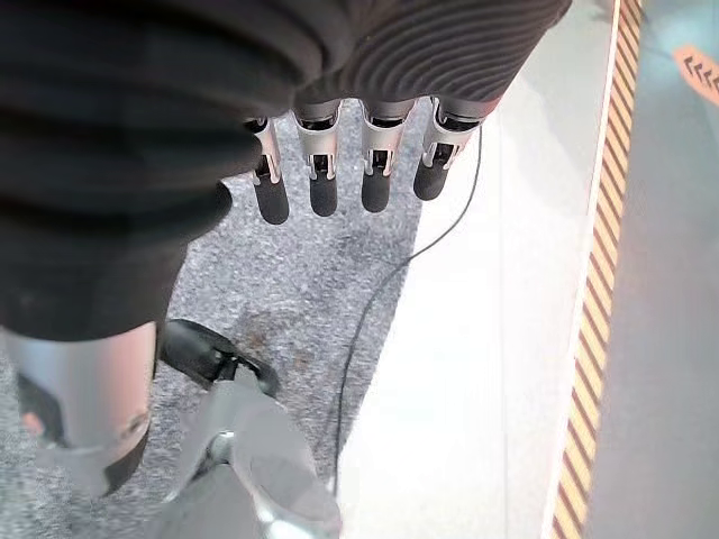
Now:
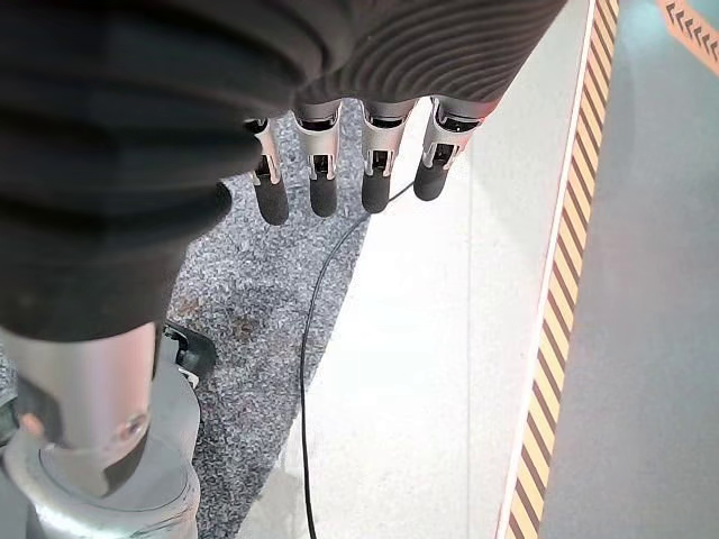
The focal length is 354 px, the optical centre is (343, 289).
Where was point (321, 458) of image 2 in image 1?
[368, 483]
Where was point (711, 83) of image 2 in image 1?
out of view
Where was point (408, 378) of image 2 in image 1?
[447, 410]
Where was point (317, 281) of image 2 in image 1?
[363, 318]
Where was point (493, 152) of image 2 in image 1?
[521, 200]
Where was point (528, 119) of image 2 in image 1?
[553, 170]
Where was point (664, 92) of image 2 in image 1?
[685, 139]
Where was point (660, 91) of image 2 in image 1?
[680, 138]
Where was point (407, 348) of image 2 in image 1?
[445, 382]
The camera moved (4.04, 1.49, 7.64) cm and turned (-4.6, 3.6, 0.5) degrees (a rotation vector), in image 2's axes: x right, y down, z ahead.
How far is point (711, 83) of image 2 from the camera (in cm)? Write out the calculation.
Match in image 1: out of view, so can't triangulate
Estimated depth ≈ 105.6 cm
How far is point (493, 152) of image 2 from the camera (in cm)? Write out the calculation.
Match in image 1: (521, 200)
Lens distortion: small
Corrected for the turn = (521, 200) rotated by (4.6, -3.6, -0.5) degrees = (497, 171)
Parallax in y = 171 − 152 = 19 px
Pixels from centre = 171 − 289 = -118 px
Depth = (focal length × move down − pixels from centre × move ahead) / parallax = (354 × 1.49 − (-118) × 7.64) / 19 = (527.46 − (-901.52)) / 19 = 1428.98 / 19 = 75.2 cm
